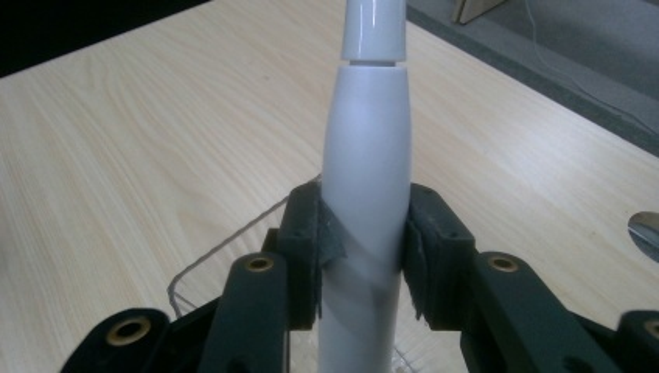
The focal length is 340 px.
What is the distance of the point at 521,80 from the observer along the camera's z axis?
4.399 feet

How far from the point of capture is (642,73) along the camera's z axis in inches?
53.41

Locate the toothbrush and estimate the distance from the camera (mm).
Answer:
(366, 156), 82 mm

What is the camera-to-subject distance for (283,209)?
27.4 centimetres

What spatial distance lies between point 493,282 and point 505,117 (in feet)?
1.042

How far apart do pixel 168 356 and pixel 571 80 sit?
168.4 centimetres

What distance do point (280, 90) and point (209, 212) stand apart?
0.153m

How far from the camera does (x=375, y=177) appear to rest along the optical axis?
0.273 ft

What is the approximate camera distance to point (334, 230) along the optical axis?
0.291 feet

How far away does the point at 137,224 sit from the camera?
0.266 meters

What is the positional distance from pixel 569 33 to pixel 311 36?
1642mm

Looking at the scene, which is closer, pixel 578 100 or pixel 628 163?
pixel 628 163

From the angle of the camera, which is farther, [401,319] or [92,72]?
[92,72]

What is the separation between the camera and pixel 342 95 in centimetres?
8.4

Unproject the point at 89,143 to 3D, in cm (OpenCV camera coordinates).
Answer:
(-22.4, -4.0, 31.4)

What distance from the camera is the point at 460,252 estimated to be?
73 millimetres

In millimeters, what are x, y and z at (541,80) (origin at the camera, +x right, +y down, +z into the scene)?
(850, -424, 1340)
